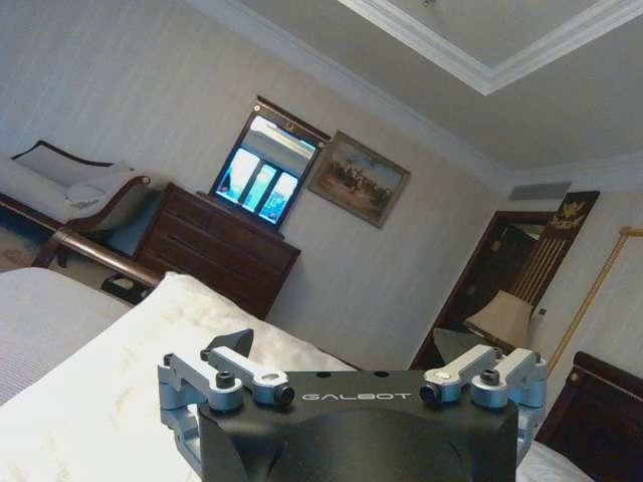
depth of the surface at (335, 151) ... 3.638 meters
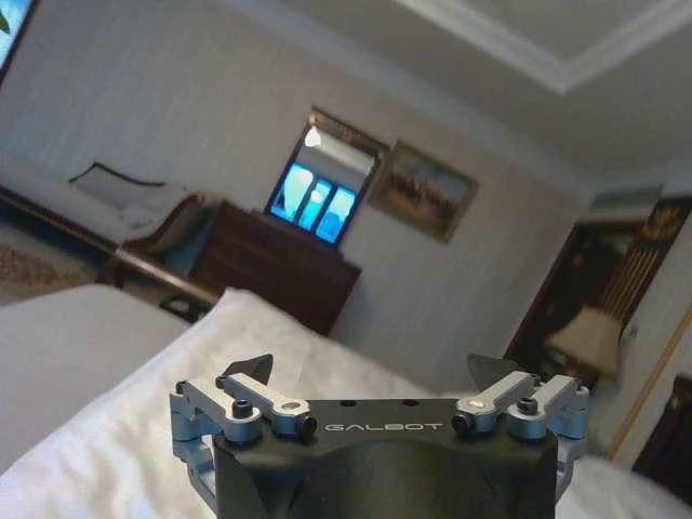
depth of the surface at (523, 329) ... 3.747 meters
